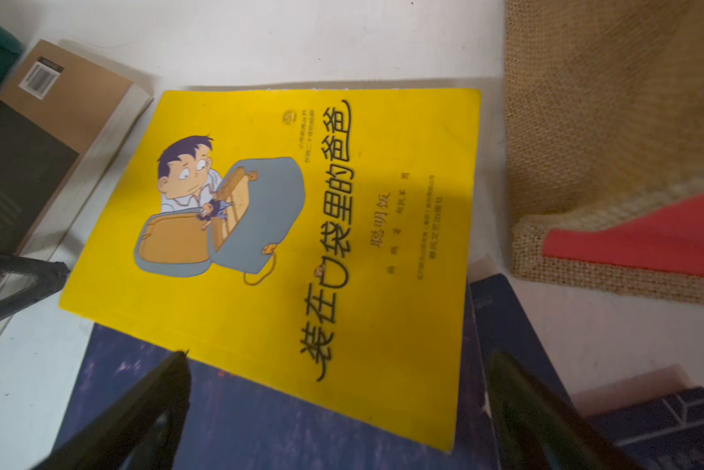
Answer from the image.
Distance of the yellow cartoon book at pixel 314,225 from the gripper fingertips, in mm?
Approximately 69 mm

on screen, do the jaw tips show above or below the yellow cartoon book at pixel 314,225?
Below

